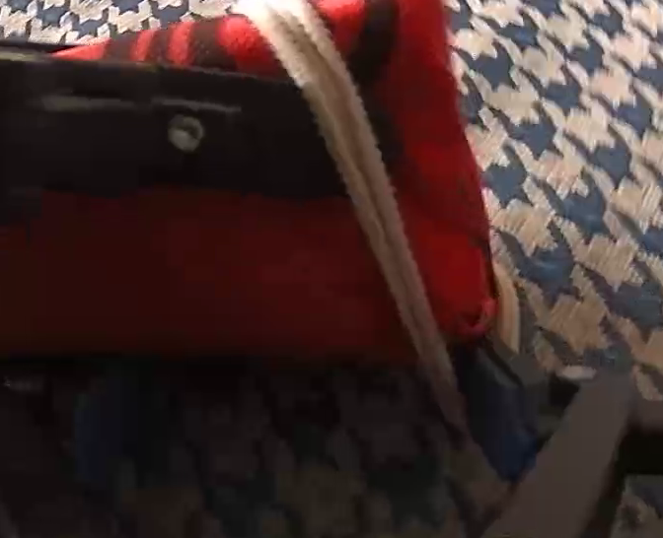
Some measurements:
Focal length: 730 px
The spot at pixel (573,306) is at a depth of 18 cm.
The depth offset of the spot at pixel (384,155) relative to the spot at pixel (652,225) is -5 cm.
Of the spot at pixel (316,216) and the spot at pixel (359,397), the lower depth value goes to the spot at pixel (316,216).
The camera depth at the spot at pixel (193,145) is 11 cm.
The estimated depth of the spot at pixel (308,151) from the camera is 12 cm.
